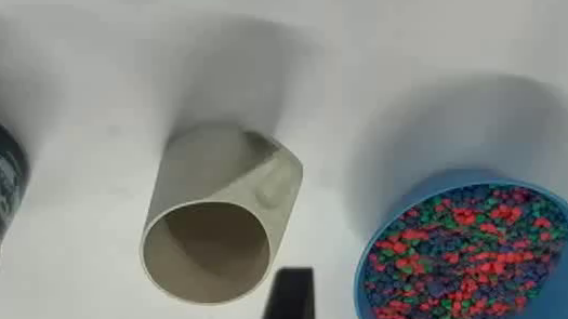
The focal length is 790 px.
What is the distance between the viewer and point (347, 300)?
2.065 feet

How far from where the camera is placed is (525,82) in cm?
53.4

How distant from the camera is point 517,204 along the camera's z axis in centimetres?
55.1

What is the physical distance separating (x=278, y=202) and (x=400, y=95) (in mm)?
115

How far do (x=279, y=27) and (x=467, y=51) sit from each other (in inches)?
4.93

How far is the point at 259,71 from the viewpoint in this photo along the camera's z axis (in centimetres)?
53.0

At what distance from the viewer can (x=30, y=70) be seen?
0.53m

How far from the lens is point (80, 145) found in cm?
55.8

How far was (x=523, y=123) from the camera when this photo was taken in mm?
550

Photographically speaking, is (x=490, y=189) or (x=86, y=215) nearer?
(x=490, y=189)

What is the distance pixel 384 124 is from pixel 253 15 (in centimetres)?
11.8

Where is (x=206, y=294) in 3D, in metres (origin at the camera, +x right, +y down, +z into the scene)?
(-0.048, 0.086, 0.507)

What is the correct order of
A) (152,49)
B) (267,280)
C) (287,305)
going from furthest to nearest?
1. (267,280)
2. (152,49)
3. (287,305)

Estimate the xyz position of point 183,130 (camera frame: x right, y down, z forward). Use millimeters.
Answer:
(-67, -19, 552)

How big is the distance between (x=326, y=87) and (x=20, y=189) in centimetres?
21.3

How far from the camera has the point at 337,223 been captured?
59.2 centimetres

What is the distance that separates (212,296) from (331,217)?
4.85 inches

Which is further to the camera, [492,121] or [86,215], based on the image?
[86,215]

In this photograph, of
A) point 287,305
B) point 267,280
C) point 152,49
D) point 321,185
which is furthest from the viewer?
point 267,280

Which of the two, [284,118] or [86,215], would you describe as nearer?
[284,118]

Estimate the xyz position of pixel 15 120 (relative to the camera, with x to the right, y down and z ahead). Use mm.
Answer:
(-174, -25, 548)

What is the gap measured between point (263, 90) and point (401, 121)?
0.321ft

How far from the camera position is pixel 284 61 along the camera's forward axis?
20.72 inches
